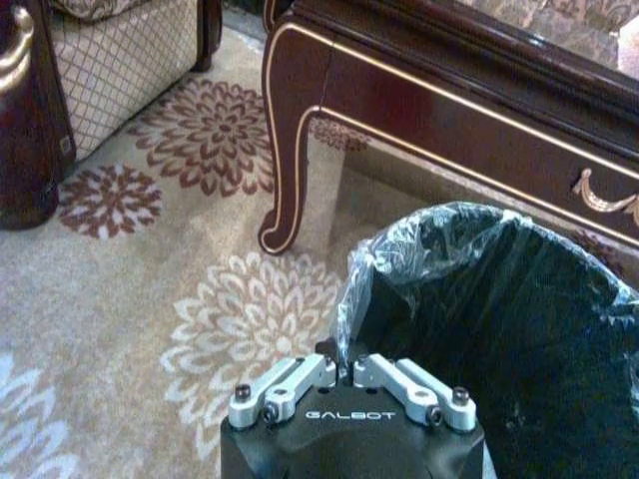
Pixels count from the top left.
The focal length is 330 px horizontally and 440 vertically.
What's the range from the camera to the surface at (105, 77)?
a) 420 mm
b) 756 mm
b
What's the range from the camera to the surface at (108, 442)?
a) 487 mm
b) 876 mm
a
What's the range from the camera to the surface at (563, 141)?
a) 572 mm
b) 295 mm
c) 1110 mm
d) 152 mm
a
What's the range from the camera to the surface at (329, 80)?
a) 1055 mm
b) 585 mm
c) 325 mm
b
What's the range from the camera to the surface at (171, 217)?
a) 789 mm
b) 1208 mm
a
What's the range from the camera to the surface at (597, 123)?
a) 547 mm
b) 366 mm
a
